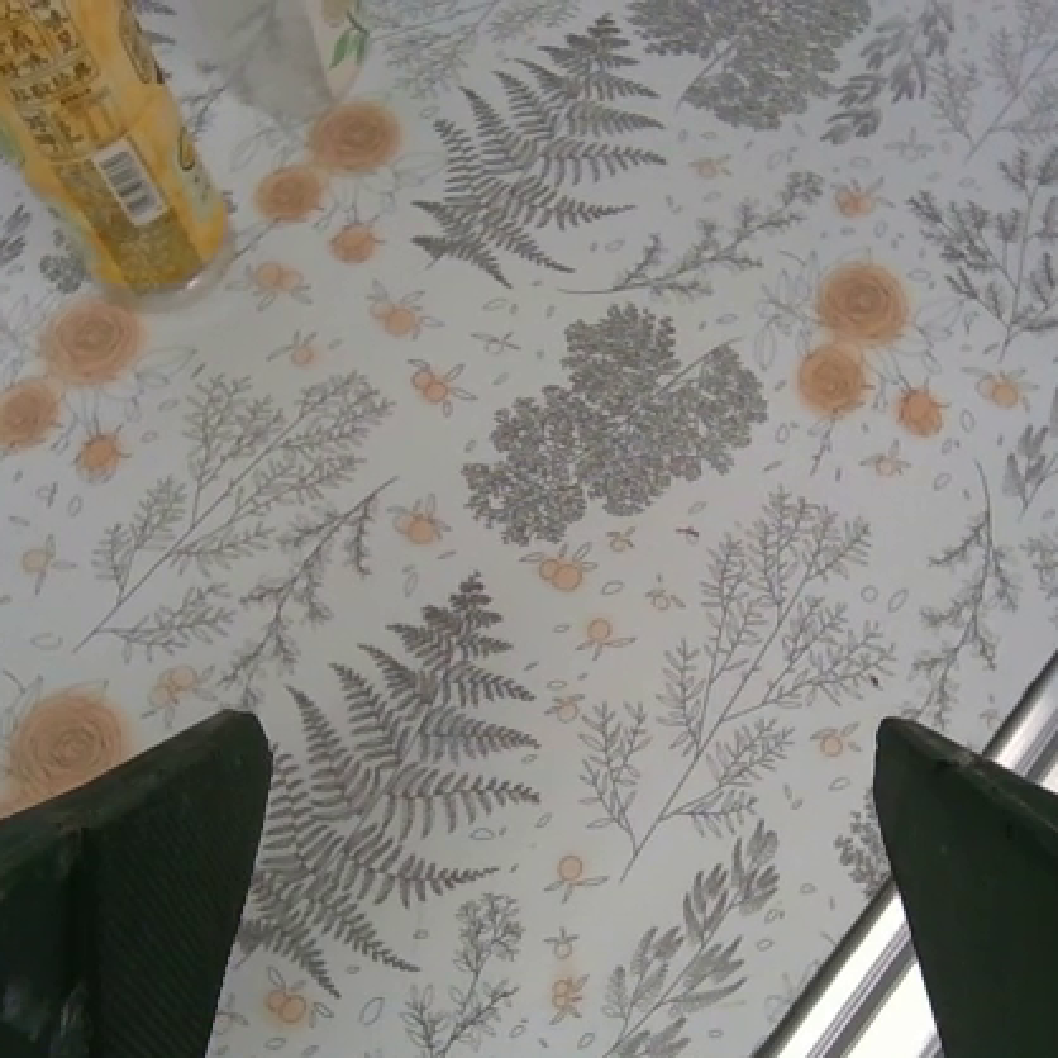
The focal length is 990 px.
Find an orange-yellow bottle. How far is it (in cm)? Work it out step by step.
Location: (64, 82)
Endpoints: (17, 162), (154, 61)
Size in the image = sqrt((154 - 17)^2 + (162 - 61)^2) = 170 px
Real size ≈ 5.7 cm
Distance from the camera = focal length * real size / size in the image = 990 * 5.7 / 170 = 33.2 cm
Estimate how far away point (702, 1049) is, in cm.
33.8
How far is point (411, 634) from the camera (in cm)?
37.7
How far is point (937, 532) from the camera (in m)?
0.40
